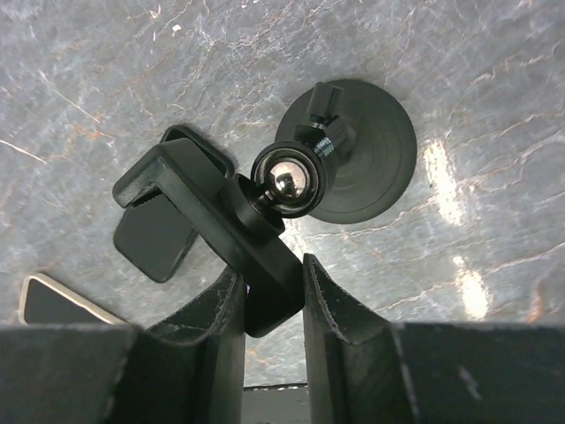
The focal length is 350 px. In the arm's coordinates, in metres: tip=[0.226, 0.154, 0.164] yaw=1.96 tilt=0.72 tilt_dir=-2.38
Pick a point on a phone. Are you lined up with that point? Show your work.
Phone: pixel (48, 302)
Spot straight below the gripper: (331, 204)
Offset right in the picture: about -0.333 m
Offset up in the picture: about -0.134 m
Picture right, in the arm's axes = (cos(yaw), sin(yaw)) = (cos(1.96), sin(1.96)) = (-0.379, 0.925)
Picture up, in the arm's axes = (-sin(yaw), cos(yaw)) = (-0.925, -0.379)
Move = offset right * picture right + offset up * picture up = -0.333 * (-0.379, 0.925) + (-0.134) * (-0.925, -0.379) = (0.250, -0.257) m
Goal = tip + move = (0.226, 0.154) + (0.250, -0.257) = (0.476, -0.103) m
Distance to move = sqrt(0.250^2 + (-0.257)^2) = 0.359 m
Lined up (within 0.02 m)? 0.359 >= 0.02, so no
